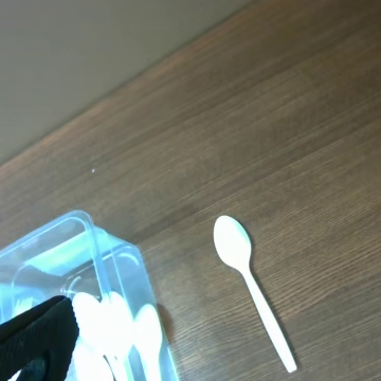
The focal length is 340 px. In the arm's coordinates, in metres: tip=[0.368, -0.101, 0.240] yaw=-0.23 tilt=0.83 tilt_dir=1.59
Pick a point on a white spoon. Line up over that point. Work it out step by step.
White spoon: pixel (252, 288)
Going straight down, the gripper lands at: (311, 320)
Gap right in the image ≈ -0.057 m
Gap up in the image ≈ 0.030 m
Image right, in the arm's axes = (cos(yaw), sin(yaw)) = (cos(-0.23), sin(-0.23)) = (0.974, -0.228)
Image up, in the arm's axes = (-sin(yaw), cos(yaw)) = (0.228, 0.974)
Move = gap right * image right + gap up * image up = -0.057 * (0.974, -0.228) + 0.030 * (0.228, 0.974) = (-0.049, 0.042) m
New position = tip + move = (0.368, -0.101) + (-0.049, 0.042) = (0.319, -0.059) m
Distance to move = sqrt((-0.049)^2 + 0.042^2) = 0.065 m
Lined up before the move (within 0.02 m)? 0.065 >= 0.02, so no
